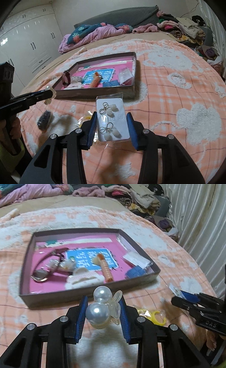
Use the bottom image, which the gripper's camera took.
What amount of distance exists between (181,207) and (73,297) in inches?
77.98

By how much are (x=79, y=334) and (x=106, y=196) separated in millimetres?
1939

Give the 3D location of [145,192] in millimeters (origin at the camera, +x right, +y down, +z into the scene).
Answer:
(555, -1314, 1356)

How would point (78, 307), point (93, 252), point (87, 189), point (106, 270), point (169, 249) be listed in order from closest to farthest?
1. point (78, 307)
2. point (106, 270)
3. point (93, 252)
4. point (169, 249)
5. point (87, 189)

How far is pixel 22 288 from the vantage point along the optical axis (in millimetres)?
139

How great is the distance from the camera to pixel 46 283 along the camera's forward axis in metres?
0.20

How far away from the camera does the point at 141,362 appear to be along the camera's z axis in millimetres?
46

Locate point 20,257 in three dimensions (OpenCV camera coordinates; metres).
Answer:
(-0.242, -0.048, 0.213)

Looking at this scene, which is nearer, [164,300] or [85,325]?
[85,325]

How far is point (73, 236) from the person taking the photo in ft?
1.07

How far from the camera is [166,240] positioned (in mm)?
527

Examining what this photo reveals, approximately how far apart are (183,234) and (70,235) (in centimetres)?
167.5

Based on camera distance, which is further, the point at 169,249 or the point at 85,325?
the point at 169,249

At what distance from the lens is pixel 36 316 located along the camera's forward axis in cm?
14.5

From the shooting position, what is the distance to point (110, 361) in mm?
139

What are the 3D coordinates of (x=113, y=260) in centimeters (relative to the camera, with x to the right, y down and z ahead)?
(0.0, -4.2, 29.8)

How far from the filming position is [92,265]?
0.855ft

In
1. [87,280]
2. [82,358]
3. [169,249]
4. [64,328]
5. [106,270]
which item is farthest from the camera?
[169,249]

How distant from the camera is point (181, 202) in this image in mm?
1245

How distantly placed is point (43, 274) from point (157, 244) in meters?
0.46

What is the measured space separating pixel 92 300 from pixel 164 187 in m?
2.28

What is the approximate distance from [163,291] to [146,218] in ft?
5.25

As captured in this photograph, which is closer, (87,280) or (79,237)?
(87,280)
